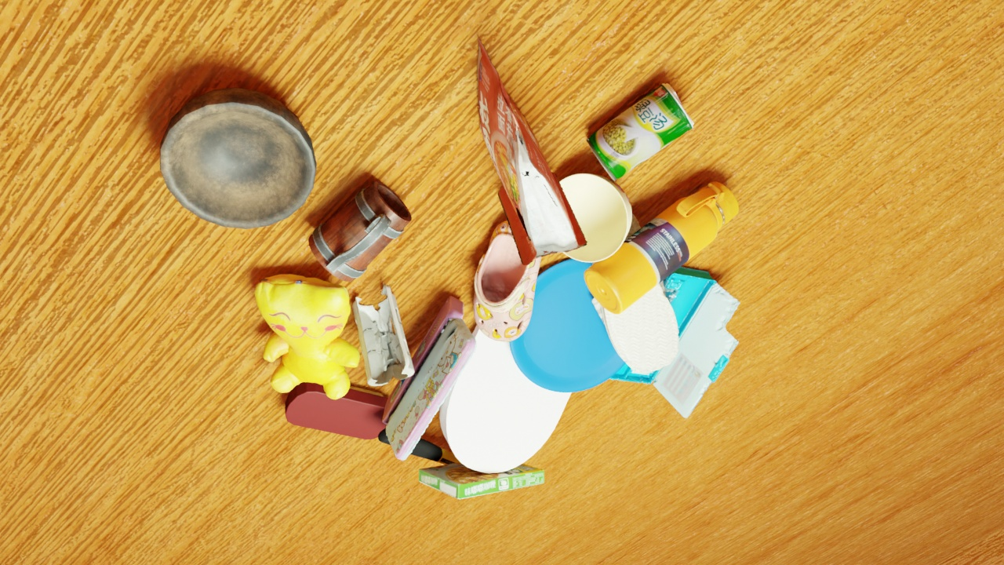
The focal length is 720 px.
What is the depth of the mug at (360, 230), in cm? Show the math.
Endpoints: (323, 267), (396, 194)
Physical size ≈ 12.8 cm
Size in pixels = √((396 − 323)² + (267 − 194)²) = 103 px
Distance from the camera = focal length × physical size / size in pixels = 720 × 12.8 / 103 = 89.5 cm
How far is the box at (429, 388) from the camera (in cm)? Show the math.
Endpoints: (462, 313), (387, 442)
Physical size ≈ 21.4 cm
Size in pixels = √((462 − 387)² + (442 − 313)²) = 149 px
Distance from the camera = focal length × physical size / size in pixels = 720 × 21.4 / 149 = 103.4 cm
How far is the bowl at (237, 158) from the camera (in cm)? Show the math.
Endpoints: (160, 158), (315, 158)
Physical size ≈ 17.5 cm
Size in pixels = 315 − 160 = 155 px
Distance from the camera = focal length × physical size / size in pixels = 720 × 17.5 / 155 = 81.3 cm
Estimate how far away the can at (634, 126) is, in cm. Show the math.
Endpoints: (598, 160), (681, 103)
Physical size ≈ 12.7 cm
Size in pixels = √((681 − 598)² + (160 − 103)²) = 101 px
Distance from the camera = focal length × physical size / size in pixels = 720 × 12.7 / 101 = 90.5 cm
